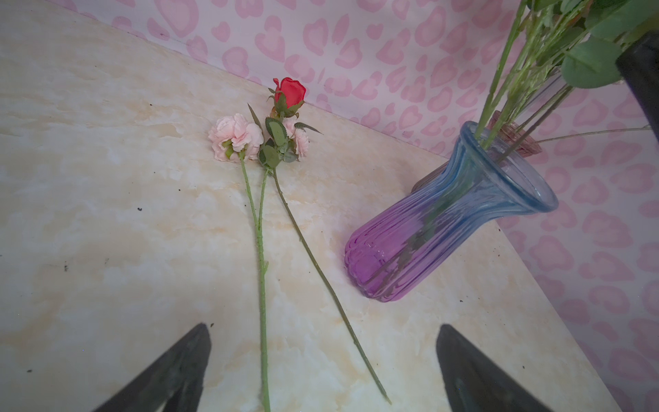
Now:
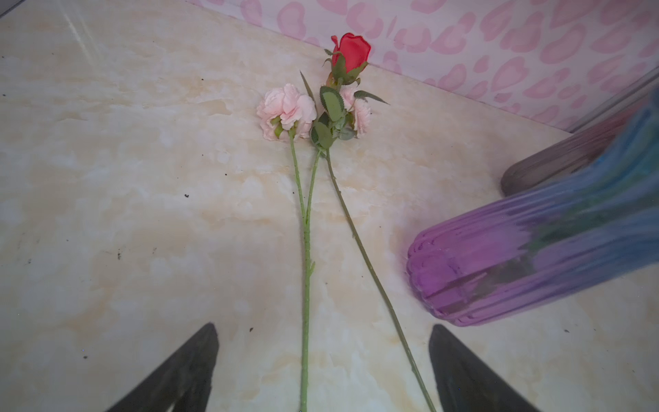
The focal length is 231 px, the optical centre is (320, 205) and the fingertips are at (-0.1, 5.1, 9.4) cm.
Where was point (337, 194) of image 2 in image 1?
[284, 206]
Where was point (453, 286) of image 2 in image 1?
[379, 273]
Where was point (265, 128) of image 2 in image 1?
[216, 150]
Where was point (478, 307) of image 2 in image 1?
[396, 286]
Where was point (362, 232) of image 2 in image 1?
[307, 237]
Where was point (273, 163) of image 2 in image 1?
[224, 180]
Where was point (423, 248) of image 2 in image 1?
[355, 243]
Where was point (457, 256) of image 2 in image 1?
[379, 247]
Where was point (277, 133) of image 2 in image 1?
[228, 154]
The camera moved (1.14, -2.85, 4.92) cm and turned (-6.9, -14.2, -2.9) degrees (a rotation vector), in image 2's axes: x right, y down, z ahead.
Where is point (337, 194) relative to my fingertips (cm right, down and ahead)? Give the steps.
Match in image 1: (284, 206)
Lens distortion: small, but non-square pixels can throw off triangulation
Depth ~ 30.4 cm
Right of the camera = (x - centre x) * depth / focal length = (337 - 320) * 30.4 / 231 = 2.2 cm
Down from the camera = (y - centre y) * depth / focal length = (194 - 205) * 30.4 / 231 = -1.4 cm
Offset = (right, down, depth) - fingertips = (2.2, -1.4, 30.4) - (-0.1, 5.1, 9.4) = (2.3, -6.5, 21.0) cm
Would the fingertips close on that exact spot? no
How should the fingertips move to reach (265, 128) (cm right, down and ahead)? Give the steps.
Match in image 1: (216, 150)
Lens distortion: small
Without the rotation = (216, 150) rotated by (6.9, 14.2, 2.9) degrees = (280, 121)
Disparity in x = 280 - 265 = 15 px
Pixels from centre = 280 - 320 = -40 px
Depth = (focal length * move right - pixels from centre * move ahead) / disparity = (231 * 1.14 - (-40) * 4.92) / 15 = (263.34 - (-196.8)) / 15 = 460.14 / 15 = 30.7 cm
Right of the camera ~ -7.4 cm
Down from the camera ~ -9.6 cm
Offset = (right, down, depth) - fingertips = (-7.4, -9.6, 30.7) - (-0.1, 5.1, 9.4) = (-7.3, -14.7, 21.3) cm
Would the fingertips close on that exact spot? no
